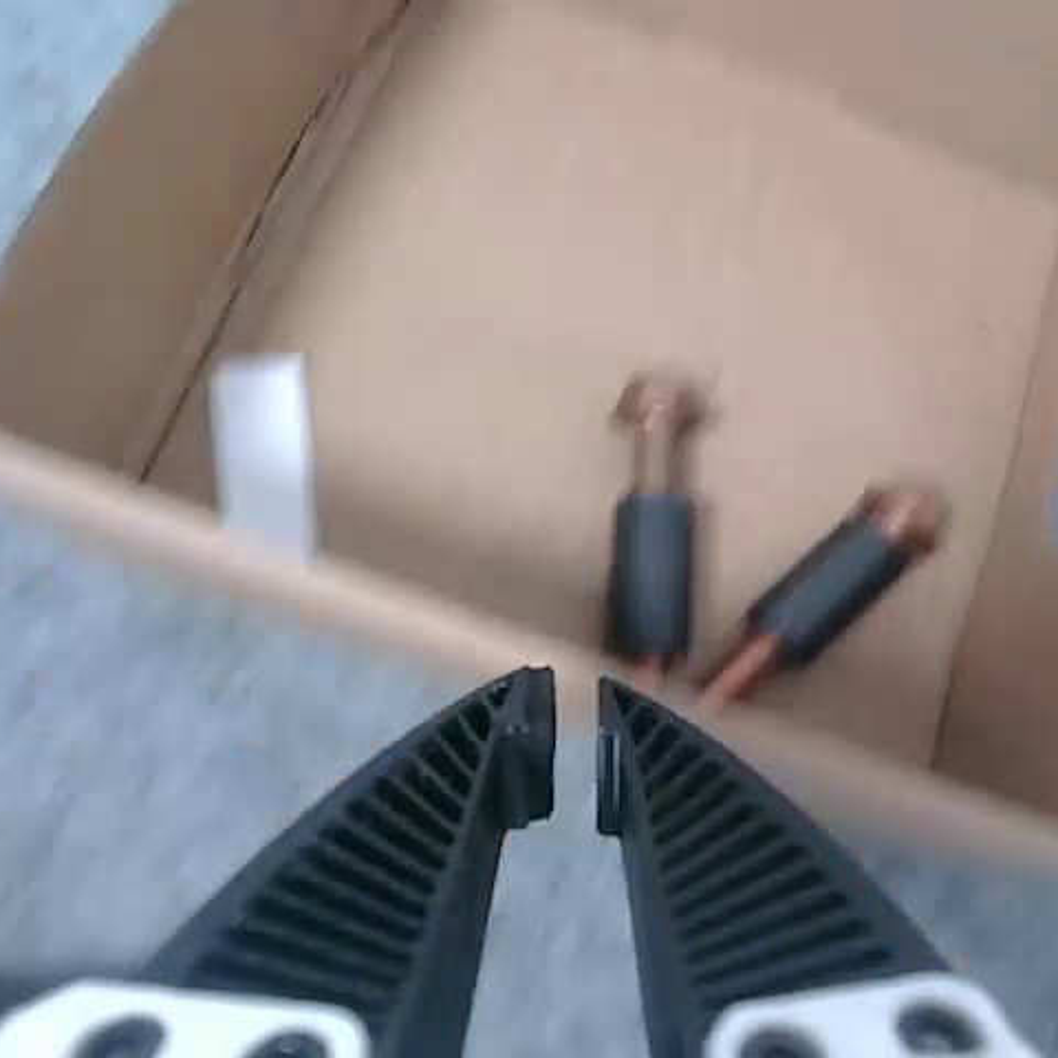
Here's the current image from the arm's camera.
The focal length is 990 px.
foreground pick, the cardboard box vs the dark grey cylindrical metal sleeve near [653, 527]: the dark grey cylindrical metal sleeve
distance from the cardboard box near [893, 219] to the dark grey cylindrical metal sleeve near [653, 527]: 11.4 cm
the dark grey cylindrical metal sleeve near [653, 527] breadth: 1.8 cm
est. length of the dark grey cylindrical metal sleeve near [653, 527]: 3.4 cm
